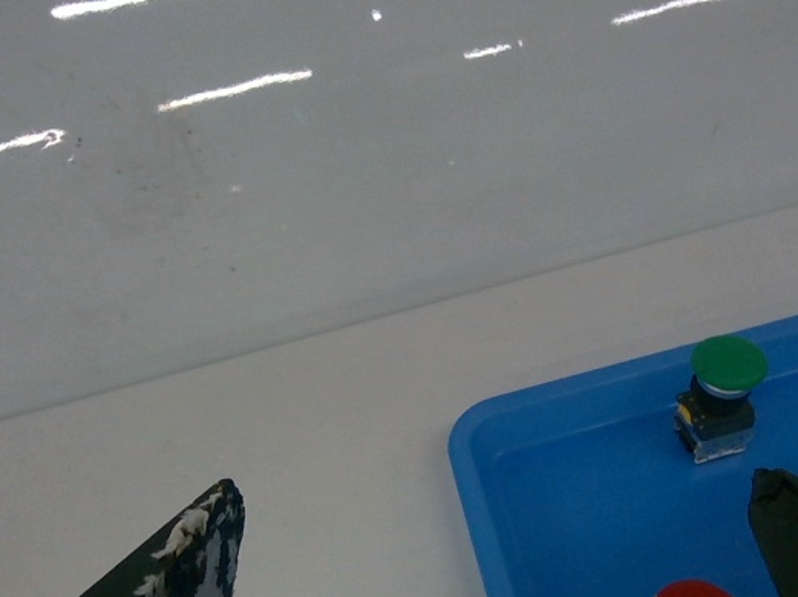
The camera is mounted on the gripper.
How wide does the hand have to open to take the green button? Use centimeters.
Probably around 3.8 centimetres.

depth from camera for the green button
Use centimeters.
Around 33.2 centimetres.

